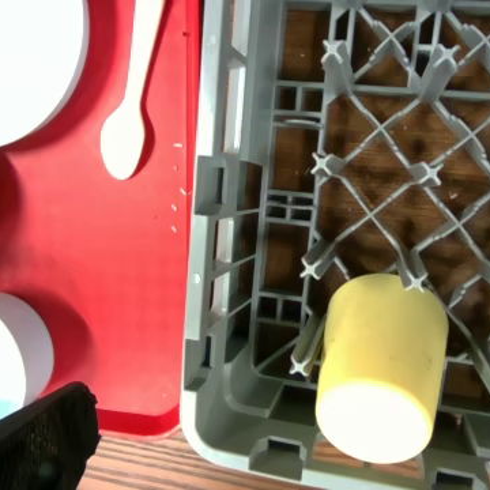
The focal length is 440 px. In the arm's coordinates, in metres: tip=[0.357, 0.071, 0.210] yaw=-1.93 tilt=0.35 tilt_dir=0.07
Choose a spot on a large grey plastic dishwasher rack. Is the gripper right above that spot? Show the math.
Large grey plastic dishwasher rack: at (252, 433)
Spot straight below the gripper: (345, 260)
Gap right in the image ≈ -0.048 m
Gap up in the image ≈ -0.093 m
Image right, in the arm's axes = (cos(yaw), sin(yaw)) = (cos(-1.93), sin(-1.93)) = (-0.352, -0.936)
Image up, in the arm's axes = (-sin(yaw), cos(yaw)) = (0.936, -0.352)
Move = gap right * image right + gap up * image up = -0.048 * (-0.352, -0.936) + (-0.093) * (0.936, -0.352) = (-0.070, 0.078) m
New position = tip + move = (0.357, 0.071) + (-0.070, 0.078) = (0.287, 0.149) m
Distance to move = sqrt((-0.070)^2 + 0.078^2) = 0.105 m
Lined up (within 0.02 m)? 0.105 >= 0.02, so no
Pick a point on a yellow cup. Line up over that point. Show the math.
Yellow cup: at (385, 338)
Spot straight below the gripper: (345, 260)
Gap right in the image ≈ 0.025 m
Gap up in the image ≈ -0.026 m
Image right, in the arm's axes = (cos(yaw), sin(yaw)) = (cos(-1.93), sin(-1.93)) = (-0.352, -0.936)
Image up, in the arm's axes = (-sin(yaw), cos(yaw)) = (0.936, -0.352)
Move = gap right * image right + gap up * image up = 0.025 * (-0.352, -0.936) + (-0.026) * (0.936, -0.352) = (-0.033, -0.014) m
New position = tip + move = (0.357, 0.071) + (-0.033, -0.014) = (0.324, 0.057) m
Distance to move = sqrt((-0.033)^2 + (-0.014)^2) = 0.036 m
Lined up before moving (within 0.02 m)? 0.036 >= 0.02, so no
